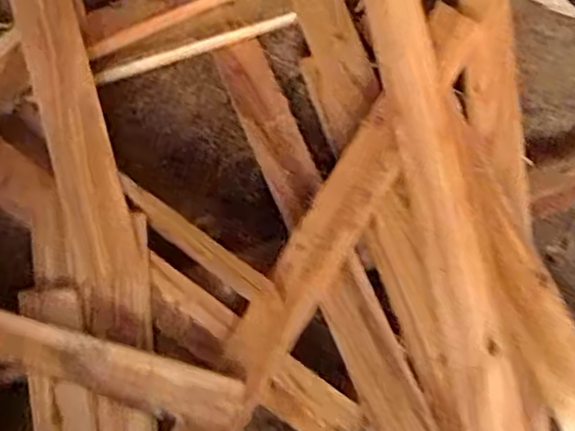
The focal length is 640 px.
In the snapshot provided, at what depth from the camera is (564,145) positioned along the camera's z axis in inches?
27.45

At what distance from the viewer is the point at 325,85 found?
2.253ft

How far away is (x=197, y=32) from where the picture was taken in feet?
2.389

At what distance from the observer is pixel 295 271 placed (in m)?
0.598

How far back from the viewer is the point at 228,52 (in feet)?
2.434

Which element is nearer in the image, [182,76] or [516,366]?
[516,366]

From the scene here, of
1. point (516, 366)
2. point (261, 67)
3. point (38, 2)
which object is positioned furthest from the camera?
point (261, 67)

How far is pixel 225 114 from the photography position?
0.720 meters

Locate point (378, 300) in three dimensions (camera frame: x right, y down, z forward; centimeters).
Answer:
(8.7, 8.1, 60.6)

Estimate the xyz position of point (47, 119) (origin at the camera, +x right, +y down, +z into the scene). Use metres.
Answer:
(-0.216, -0.086, 0.599)

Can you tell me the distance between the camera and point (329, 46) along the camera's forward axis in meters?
0.693

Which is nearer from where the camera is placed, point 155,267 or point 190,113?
point 155,267

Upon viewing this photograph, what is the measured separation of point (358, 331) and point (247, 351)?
0.346 ft

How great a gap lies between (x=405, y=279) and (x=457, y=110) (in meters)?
0.174

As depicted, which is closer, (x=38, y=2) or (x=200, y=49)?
(x=38, y=2)

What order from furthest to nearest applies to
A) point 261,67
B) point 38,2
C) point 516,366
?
point 261,67, point 38,2, point 516,366

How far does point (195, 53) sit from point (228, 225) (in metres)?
0.206

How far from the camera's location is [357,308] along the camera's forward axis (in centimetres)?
60.0

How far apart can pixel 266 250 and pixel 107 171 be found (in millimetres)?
171

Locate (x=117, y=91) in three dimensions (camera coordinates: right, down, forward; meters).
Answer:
(-0.189, -0.138, 0.740)

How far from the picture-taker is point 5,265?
651 millimetres

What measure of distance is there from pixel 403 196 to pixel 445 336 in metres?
0.137

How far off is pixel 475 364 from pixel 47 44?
487mm
